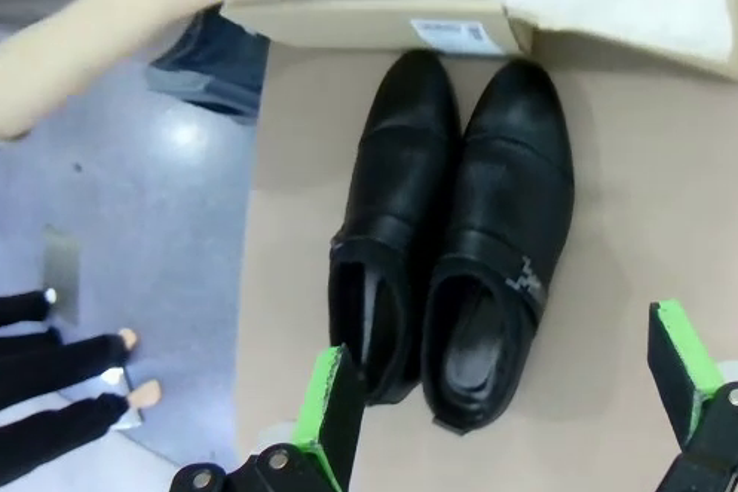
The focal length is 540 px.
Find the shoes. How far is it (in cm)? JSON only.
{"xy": [453, 240], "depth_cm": 35.1}
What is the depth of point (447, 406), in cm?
36.4
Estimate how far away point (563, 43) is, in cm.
40.4
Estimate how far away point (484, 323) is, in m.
0.39
